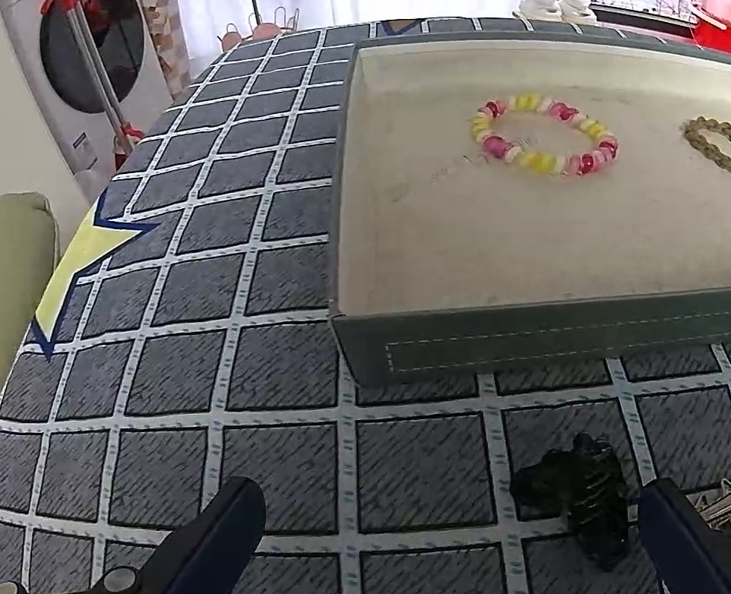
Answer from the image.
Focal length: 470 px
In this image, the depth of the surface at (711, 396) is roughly 0.119 metres.
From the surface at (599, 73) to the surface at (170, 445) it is 0.302 metres.
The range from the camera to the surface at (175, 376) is 0.158 metres.
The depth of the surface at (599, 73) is 0.247 metres.
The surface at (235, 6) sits 1.548 metres from the camera.
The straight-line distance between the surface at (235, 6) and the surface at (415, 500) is 1.951 metres.
